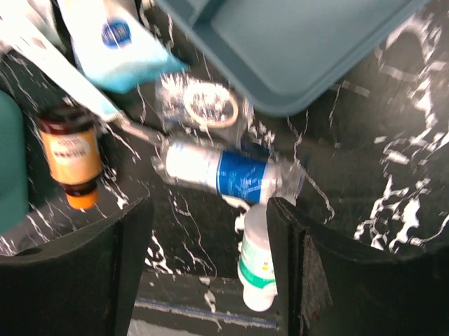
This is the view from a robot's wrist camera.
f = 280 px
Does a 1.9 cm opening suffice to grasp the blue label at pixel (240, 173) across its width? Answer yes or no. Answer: no
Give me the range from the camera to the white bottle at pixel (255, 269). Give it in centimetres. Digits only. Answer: 21.0
